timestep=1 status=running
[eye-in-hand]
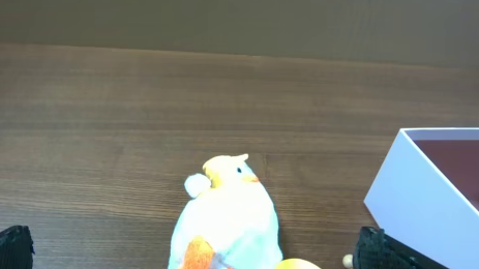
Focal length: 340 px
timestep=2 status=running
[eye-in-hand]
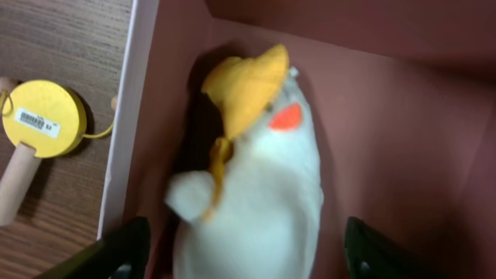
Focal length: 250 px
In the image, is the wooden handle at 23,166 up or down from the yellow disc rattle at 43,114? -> Down
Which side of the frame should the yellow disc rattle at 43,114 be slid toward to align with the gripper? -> Right
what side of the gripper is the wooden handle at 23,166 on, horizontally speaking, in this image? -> Left
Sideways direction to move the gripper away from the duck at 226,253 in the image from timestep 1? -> Left
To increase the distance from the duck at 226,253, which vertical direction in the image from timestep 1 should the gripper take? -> Up
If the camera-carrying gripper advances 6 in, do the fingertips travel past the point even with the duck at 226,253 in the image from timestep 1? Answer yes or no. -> Yes
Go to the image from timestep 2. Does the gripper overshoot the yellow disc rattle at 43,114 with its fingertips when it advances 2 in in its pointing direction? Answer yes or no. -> No
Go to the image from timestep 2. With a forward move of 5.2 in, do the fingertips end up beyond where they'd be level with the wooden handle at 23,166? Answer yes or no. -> Yes
